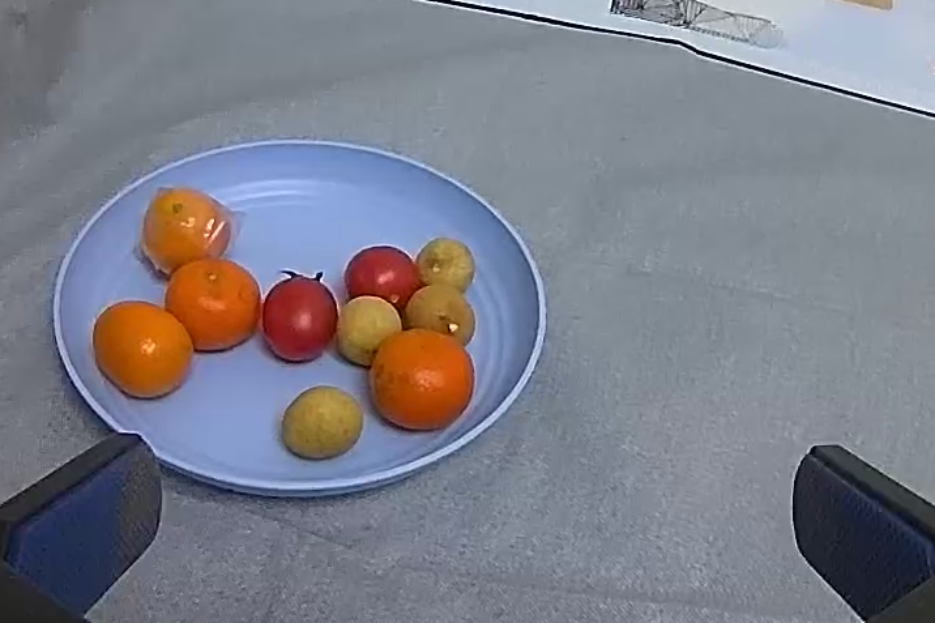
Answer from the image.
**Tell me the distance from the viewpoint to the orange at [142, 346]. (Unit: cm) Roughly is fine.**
34 cm

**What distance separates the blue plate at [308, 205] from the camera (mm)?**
447 mm

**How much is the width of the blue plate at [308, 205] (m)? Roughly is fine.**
0.19 m

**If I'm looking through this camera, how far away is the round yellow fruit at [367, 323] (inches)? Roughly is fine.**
15 in

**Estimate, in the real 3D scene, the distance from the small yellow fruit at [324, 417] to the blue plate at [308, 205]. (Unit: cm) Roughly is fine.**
13 cm

